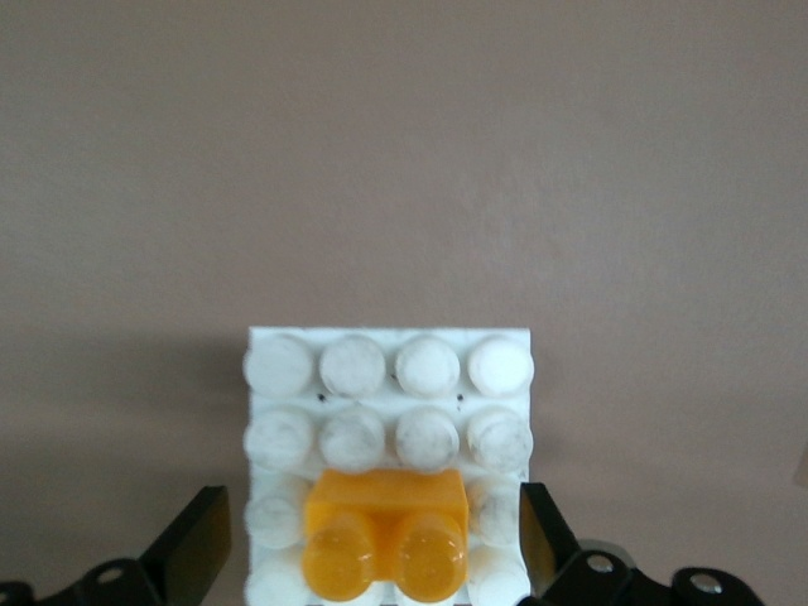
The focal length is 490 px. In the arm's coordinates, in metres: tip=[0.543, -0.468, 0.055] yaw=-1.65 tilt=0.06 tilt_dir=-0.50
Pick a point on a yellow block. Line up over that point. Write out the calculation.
Yellow block: at (389, 533)
Where the gripper would land: (381, 450)
Gap right in the image ≈ 0.004 m
Gap up in the image ≈ -0.020 m
Image right, in the arm's axes = (cos(yaw), sin(yaw)) = (cos(-1.65), sin(-1.65)) = (-0.079, -0.997)
Image up, in the arm's axes = (-sin(yaw), cos(yaw)) = (0.997, -0.079)
Move = gap right · image right + gap up · image up = 0.004 · (-0.079, -0.997) + (-0.020) · (0.997, -0.079) = (-0.020, -0.002) m
New position = tip + move = (0.543, -0.468) + (-0.020, -0.002) = (0.523, -0.470) m
Distance to move = √((-0.020)² + (-0.002)²) = 0.02010 m
Lined up before moving (within 0.02 m)? 0.02010 ≥ 0.02, so no
